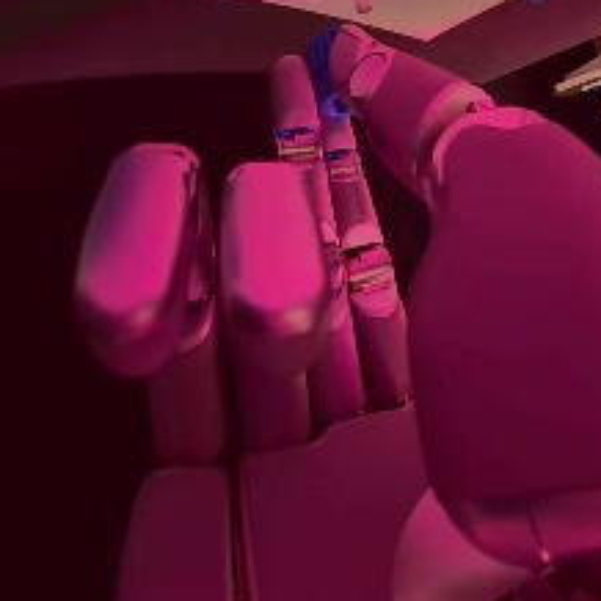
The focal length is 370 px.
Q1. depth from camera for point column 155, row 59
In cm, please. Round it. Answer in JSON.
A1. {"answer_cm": 21}

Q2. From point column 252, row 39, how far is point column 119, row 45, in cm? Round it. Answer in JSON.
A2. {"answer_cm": 9}

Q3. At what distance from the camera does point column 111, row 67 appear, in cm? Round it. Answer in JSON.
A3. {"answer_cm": 20}

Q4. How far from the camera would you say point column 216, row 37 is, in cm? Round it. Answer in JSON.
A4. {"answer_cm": 21}

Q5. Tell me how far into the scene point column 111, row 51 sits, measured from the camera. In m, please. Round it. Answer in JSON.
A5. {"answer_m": 0.18}

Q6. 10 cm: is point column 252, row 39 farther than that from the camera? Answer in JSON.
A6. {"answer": true}

